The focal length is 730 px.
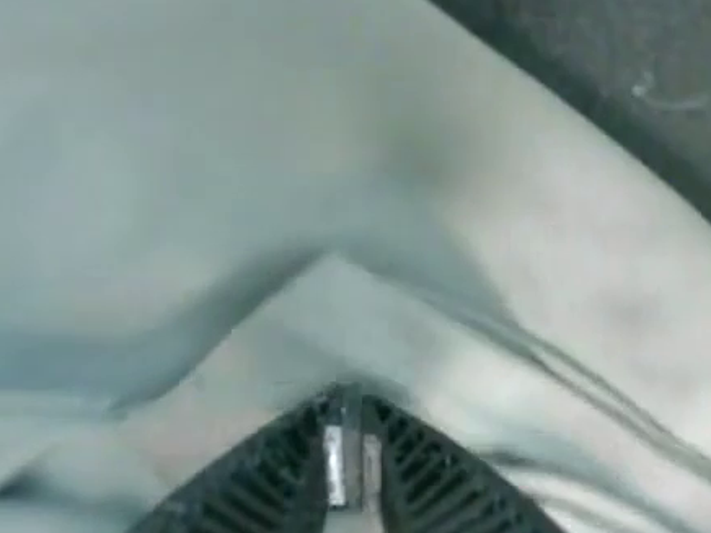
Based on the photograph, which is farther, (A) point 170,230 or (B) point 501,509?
(A) point 170,230

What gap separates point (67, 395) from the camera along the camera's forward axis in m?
0.142

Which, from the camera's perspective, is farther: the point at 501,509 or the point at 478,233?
the point at 478,233

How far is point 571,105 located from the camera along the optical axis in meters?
0.135

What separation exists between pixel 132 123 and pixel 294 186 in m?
0.031

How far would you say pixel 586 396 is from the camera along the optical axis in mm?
138

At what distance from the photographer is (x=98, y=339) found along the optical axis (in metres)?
0.141

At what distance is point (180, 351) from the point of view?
14.1 cm

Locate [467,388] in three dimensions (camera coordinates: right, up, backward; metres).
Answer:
(0.021, -0.023, -0.137)

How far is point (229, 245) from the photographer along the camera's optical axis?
142mm

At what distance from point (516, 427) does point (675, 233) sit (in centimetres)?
4.8

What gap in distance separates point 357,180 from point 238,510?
6.6 cm

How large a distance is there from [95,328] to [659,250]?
0.354 ft

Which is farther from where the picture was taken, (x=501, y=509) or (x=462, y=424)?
(x=462, y=424)

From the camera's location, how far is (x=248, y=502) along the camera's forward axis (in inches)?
3.91

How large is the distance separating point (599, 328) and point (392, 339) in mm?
40

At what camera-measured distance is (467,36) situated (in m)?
0.132

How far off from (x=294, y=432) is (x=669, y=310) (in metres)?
0.077

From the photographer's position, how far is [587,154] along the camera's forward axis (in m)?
0.136

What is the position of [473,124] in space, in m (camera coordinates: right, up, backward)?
(0.022, 0.026, -0.135)

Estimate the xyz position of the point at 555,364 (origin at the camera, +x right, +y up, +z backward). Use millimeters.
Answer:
(38, -19, -138)
